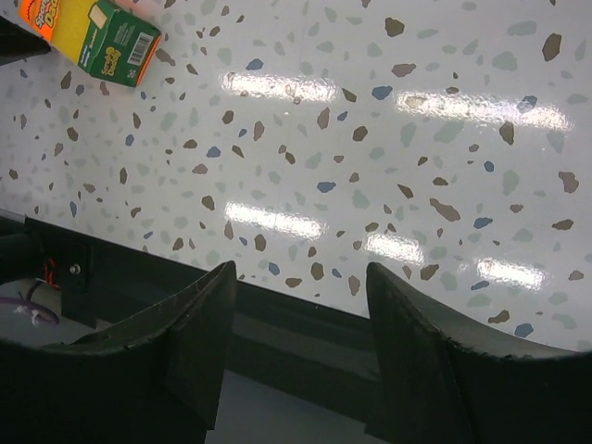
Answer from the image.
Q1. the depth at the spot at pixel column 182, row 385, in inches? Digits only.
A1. 3.3

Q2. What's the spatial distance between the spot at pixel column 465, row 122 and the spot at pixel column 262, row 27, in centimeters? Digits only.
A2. 22.0

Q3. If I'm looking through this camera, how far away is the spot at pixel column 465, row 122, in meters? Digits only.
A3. 0.315

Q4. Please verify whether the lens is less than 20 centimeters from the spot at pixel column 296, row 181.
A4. no

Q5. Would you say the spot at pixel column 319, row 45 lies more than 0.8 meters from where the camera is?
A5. no

